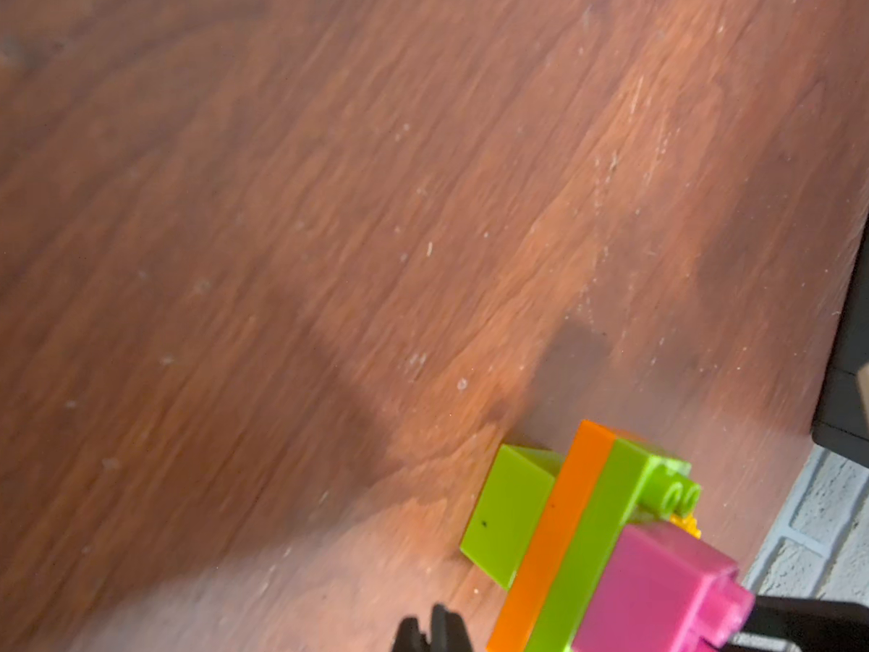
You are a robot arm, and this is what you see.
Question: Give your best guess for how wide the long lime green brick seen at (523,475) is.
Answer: 1.7 cm.

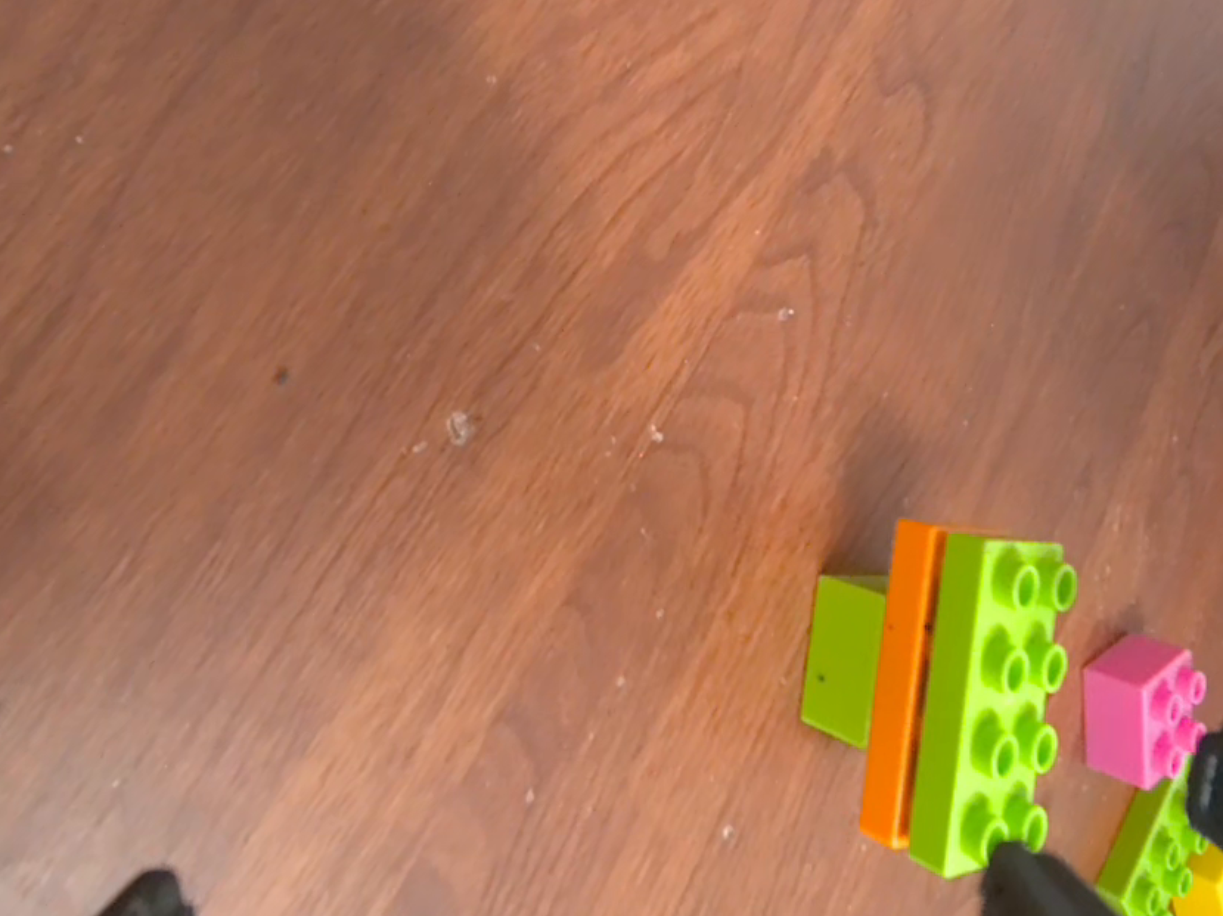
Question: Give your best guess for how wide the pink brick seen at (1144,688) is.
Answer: 3.3 cm.

